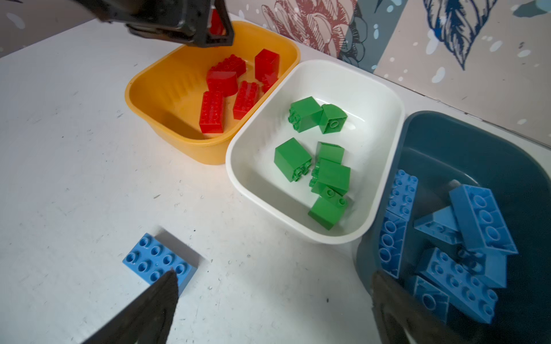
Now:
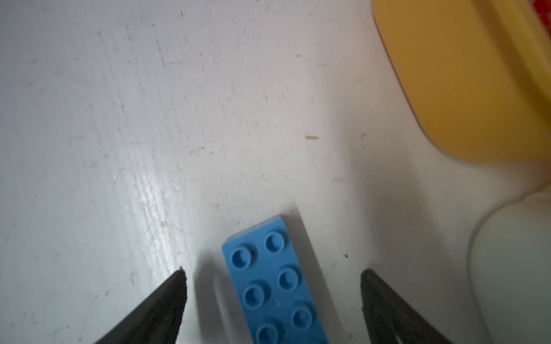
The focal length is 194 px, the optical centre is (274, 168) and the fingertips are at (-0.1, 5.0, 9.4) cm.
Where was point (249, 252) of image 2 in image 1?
[135, 253]
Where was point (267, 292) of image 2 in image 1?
[149, 262]
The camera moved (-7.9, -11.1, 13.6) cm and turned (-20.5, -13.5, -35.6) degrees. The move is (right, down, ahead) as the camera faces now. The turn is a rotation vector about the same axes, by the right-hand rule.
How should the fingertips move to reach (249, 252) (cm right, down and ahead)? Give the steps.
Match in image 1: (135, 253)
Lens distortion: small
With the camera's turn undone = (135, 253) rotated by (20.5, 13.5, 35.6) degrees = (195, 108)
Disparity in y = 108 - 252 = -144 px
Pixels from centre = 108 - 168 = -60 px
Depth = (focal length × move down - pixels from centre × move ahead) / disparity = (194 × (-11.1) - (-60) × 13.6) / (-144) = (-2153.4 - (-816)) / (-144) = -1337.4 / (-144) = 9.3 cm
Right of the camera ≈ -1.2 cm
Down from the camera ≈ 3.7 cm
Offset = (right, down, depth) - fingertips = (-1.2, 3.7, 9.3) - (-0.1, 5.0, 9.4) = (-1.1, -1.3, -0.1) cm
Between the fingers? maybe
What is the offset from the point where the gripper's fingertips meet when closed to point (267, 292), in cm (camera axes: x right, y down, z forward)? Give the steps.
Match in image 1: (149, 262)
Lens distortion: small
With the camera's turn undone = (149, 262) rotated by (20.5, 13.5, 35.6) degrees = (201, 122)
Disparity in y = 122 - 292 = -170 px
Pixels from centre = 122 - 168 = -46 px
Depth = (focal length × move down - pixels from centre × move ahead) / disparity = (194 × (-11.1) - (-46) × 13.6) / (-170) = (-2153.4 - (-625.6)) / (-170) = -1527.8 / (-170) = 9.0 cm
Right of the camera ≈ -0.3 cm
Down from the camera ≈ 5.3 cm
Offset = (right, down, depth) - fingertips = (-0.3, 5.3, 9.0) - (-0.1, 5.0, 9.4) = (-0.2, 0.3, -0.4) cm
Between the fingers? yes
